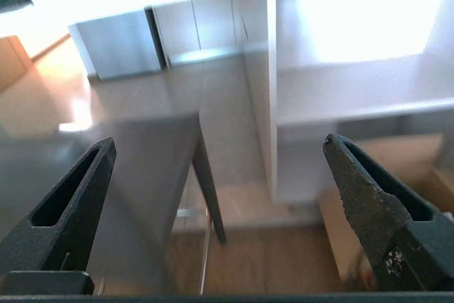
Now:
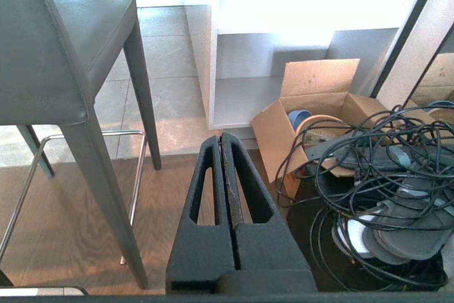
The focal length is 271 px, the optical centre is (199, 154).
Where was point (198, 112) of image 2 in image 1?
[261, 176]
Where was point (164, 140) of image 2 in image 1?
[228, 210]
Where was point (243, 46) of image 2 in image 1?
hidden
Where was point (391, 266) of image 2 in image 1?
out of view
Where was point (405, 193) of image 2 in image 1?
out of view
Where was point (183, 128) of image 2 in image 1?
[247, 197]
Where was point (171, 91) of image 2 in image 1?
[233, 153]
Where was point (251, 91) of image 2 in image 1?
[316, 158]
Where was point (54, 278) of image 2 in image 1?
out of view
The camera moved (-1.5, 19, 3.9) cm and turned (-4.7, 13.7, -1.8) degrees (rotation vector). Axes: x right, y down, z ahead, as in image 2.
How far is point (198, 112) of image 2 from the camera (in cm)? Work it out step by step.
In image 1: (261, 176)
Lens distortion: small
With the camera's turn undone = (261, 176) rotated by (4.7, -13.7, 1.8) degrees = (195, 154)
Shift in y = 154 − 112 = 42 px
Pixels from centre = 154 − 154 = 0 px
Depth = (focal length × move down − pixels from centre × move ahead) ÷ shift = (271 × 19 − 0 × 3.9) ÷ 42 = (5149 − 0) ÷ 42 = 5149 ÷ 42 = 122.6 cm
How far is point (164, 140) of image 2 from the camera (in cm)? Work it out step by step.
In image 1: (228, 210)
Lens distortion: small
With the camera's turn undone = (228, 210) rotated by (4.7, -13.7, 1.8) degrees = (161, 187)
Shift in y = 187 − 140 = 47 px
Pixels from centre = 187 − 154 = 33 px
Depth = (focal length × move down − pixels from centre × move ahead) ÷ shift = (271 × 19 − 33 × 3.9) ÷ 47 = (5149 − 128.7) ÷ 47 = 5020.3 ÷ 47 = 106.8 cm
